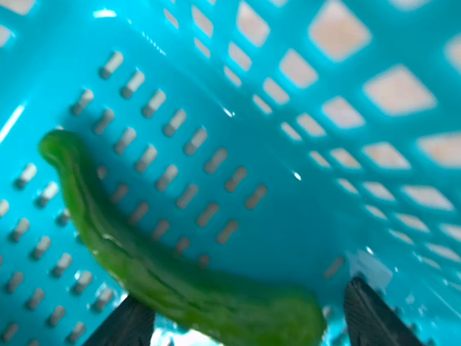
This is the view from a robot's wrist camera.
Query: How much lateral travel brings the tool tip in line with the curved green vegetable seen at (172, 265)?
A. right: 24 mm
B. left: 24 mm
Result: B. left: 24 mm
